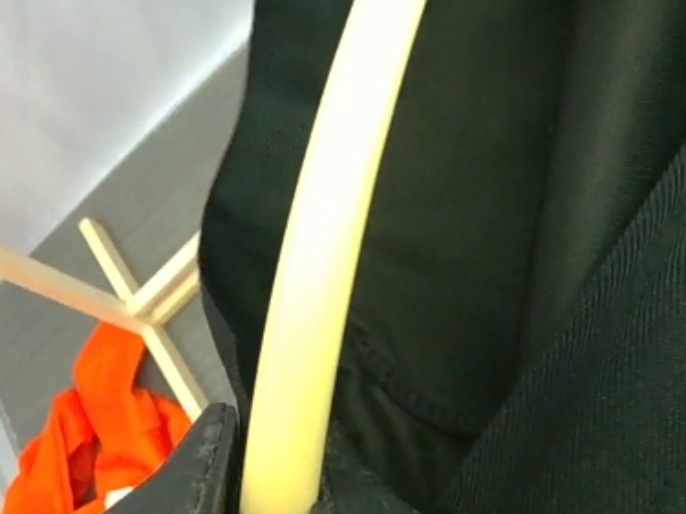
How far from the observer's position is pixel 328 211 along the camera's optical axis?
10.3 cm

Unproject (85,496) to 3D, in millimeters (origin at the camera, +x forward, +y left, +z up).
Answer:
(619, 210, -195)

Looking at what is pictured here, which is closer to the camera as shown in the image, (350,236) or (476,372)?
(350,236)

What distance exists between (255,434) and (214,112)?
0.663 meters

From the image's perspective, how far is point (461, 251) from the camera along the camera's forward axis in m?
0.200

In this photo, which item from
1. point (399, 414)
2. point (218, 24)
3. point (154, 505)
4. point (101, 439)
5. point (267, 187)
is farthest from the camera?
point (218, 24)

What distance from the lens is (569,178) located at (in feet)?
0.589

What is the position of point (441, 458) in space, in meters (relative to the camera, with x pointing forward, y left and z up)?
(0.188, -0.023, -0.048)

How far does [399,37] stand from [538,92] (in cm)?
10.8

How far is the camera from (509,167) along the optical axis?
0.662 ft

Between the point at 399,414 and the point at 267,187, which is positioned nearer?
the point at 399,414

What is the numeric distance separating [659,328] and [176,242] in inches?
22.87

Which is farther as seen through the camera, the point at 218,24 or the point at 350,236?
the point at 218,24

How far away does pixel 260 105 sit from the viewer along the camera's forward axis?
225 mm

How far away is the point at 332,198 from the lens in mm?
103

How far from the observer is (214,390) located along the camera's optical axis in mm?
632

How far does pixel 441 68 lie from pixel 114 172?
61.9 centimetres

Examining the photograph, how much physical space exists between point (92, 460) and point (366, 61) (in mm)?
587

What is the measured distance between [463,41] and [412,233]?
1.96 inches

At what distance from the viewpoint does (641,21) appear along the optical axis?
173 millimetres

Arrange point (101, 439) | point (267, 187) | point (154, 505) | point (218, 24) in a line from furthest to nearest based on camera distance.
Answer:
point (218, 24) > point (101, 439) > point (267, 187) > point (154, 505)

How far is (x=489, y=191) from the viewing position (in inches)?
7.94

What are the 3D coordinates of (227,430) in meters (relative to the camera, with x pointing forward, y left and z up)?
(0.118, 0.018, -0.026)
